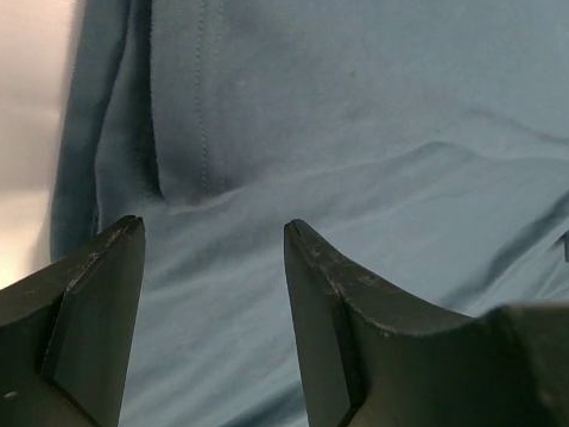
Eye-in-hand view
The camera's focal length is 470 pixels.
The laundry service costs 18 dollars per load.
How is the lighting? The lighting is fairly dim, with soft shadows along the folds.
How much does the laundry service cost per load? It costs 18 dollars per load.
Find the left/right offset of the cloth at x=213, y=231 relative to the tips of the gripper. left by 0.1in
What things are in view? A folded blue-grey cloth on a pale surface, with dark gripper fingers in front.
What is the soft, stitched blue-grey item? A piece of fabric
